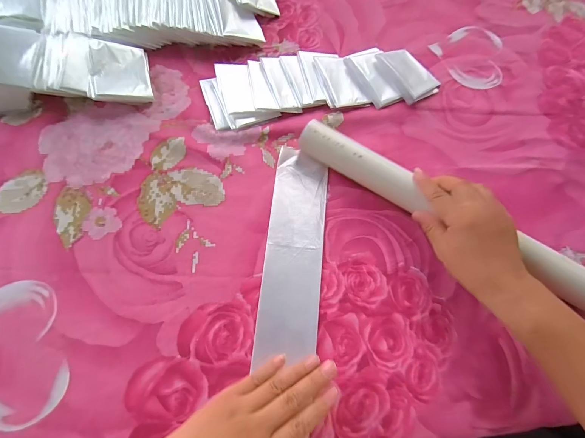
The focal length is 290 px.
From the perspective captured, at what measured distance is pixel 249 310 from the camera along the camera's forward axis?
30.1 cm

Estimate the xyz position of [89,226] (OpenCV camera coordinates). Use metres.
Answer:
(-0.224, 0.009, 0.322)

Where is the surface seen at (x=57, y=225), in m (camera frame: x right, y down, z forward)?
(-0.258, 0.007, 0.321)

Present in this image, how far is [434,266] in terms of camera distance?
32.3 cm

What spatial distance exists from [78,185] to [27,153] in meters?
0.07

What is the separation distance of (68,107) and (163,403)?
36.8cm

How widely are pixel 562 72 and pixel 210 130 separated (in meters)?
0.52

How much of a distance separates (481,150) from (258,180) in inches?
11.60

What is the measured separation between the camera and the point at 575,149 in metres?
0.38

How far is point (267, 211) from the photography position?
0.34m

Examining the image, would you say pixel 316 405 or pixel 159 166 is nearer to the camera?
pixel 316 405

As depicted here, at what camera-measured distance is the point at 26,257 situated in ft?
1.01

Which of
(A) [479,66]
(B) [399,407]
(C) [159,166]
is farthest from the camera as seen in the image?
(A) [479,66]

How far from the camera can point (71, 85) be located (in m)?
0.35

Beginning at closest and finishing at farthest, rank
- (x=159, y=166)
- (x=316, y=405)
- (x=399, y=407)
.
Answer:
1. (x=316, y=405)
2. (x=399, y=407)
3. (x=159, y=166)

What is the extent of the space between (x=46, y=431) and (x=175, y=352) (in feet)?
0.41

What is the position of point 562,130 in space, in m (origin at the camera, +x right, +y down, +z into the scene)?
(0.362, -0.119, 0.391)

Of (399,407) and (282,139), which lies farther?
(282,139)

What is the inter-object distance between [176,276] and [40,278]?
0.14 m

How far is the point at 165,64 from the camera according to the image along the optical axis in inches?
15.78

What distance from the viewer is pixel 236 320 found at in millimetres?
296

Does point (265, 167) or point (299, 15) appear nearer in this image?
point (265, 167)

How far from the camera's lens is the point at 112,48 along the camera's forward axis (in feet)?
1.22
